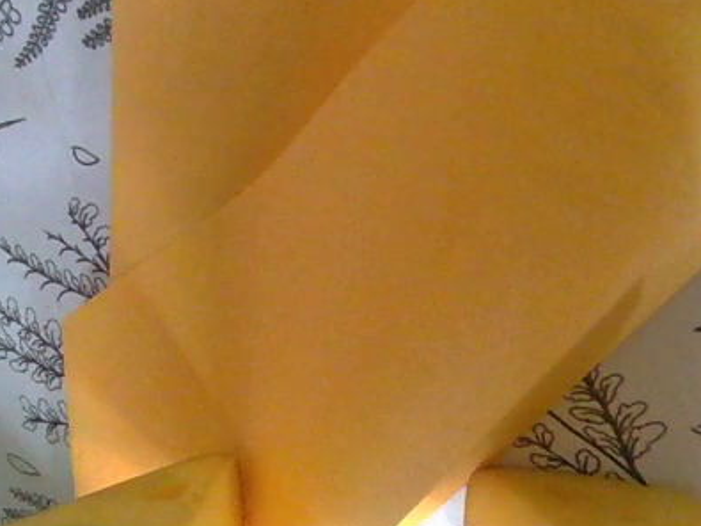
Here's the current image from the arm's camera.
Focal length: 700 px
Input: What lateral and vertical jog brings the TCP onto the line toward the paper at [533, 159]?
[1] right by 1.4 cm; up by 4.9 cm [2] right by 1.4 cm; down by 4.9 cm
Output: 1
